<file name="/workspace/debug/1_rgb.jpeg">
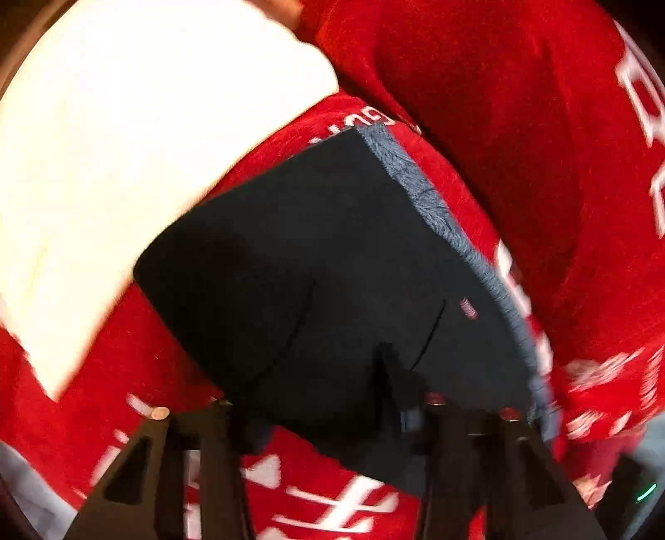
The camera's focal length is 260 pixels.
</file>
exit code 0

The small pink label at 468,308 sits 16.5 cm from the camera.
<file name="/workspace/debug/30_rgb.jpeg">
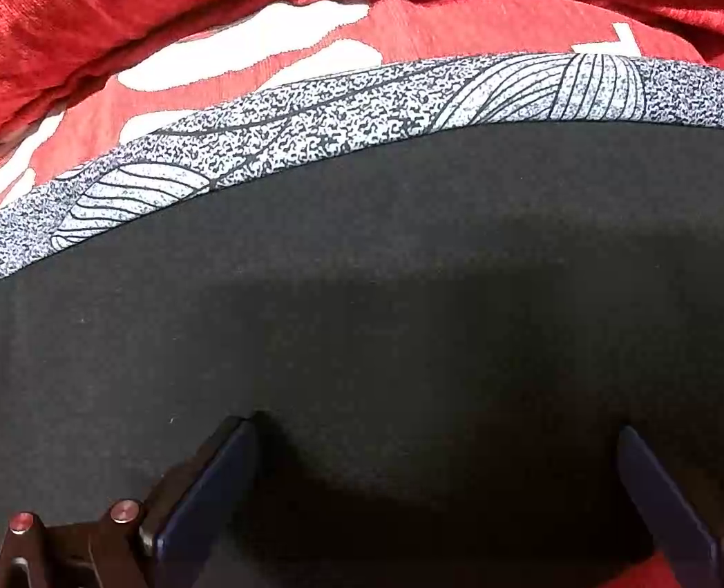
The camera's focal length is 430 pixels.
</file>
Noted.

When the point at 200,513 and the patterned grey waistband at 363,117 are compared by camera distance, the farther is the patterned grey waistband at 363,117.
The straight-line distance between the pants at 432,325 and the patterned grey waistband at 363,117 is 7.1 cm.
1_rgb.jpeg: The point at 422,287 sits 15.0 cm from the camera.
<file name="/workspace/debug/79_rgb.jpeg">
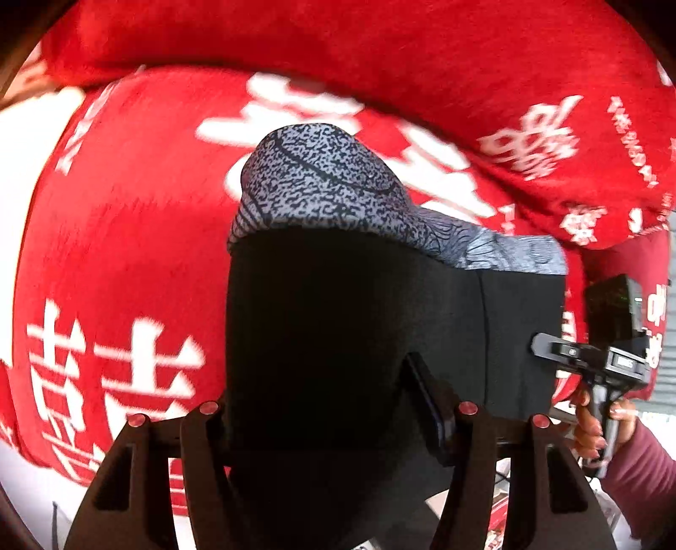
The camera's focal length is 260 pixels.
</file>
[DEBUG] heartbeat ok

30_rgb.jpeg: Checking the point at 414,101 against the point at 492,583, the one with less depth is the point at 492,583.
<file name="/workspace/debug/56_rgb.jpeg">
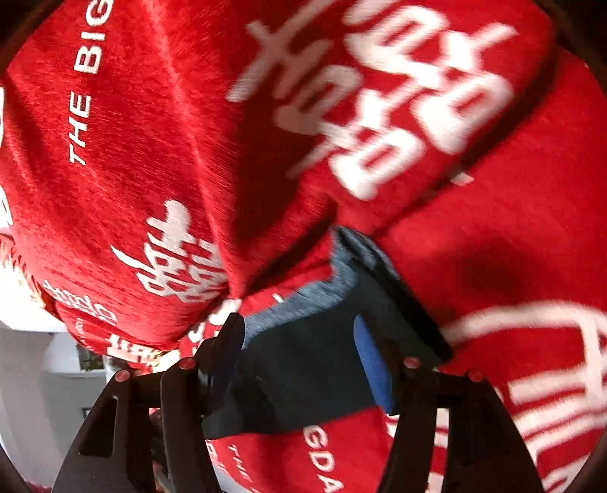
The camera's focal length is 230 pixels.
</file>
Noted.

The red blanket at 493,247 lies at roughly 10.9 cm from the camera.
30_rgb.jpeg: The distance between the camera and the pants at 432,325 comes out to 11.9 cm.
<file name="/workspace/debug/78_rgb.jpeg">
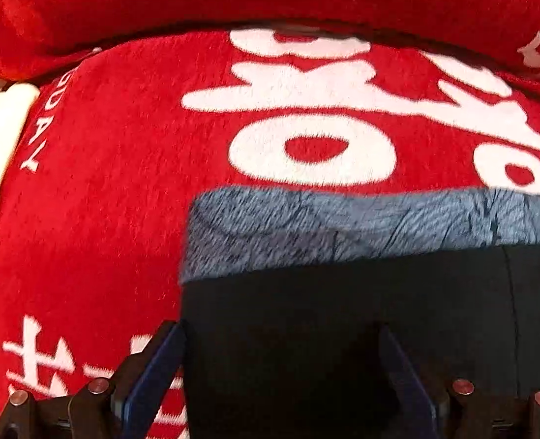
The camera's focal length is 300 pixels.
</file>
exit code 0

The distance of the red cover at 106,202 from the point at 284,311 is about 14.1 cm.
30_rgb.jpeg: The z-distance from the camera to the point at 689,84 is 11.9 cm.
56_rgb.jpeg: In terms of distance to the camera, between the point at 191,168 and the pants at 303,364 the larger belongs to the pants at 303,364.
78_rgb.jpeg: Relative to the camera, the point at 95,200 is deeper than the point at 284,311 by 6.5 cm.
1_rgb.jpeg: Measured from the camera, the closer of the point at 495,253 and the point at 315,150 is the point at 315,150.
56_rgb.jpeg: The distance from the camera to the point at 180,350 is 59.9 cm.
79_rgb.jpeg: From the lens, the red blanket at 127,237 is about 14.0 cm away.
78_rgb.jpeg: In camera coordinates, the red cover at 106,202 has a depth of 18.2 cm.
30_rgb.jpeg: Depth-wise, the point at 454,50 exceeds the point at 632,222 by 3.1 cm.
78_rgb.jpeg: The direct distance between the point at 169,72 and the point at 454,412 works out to 26.8 cm.
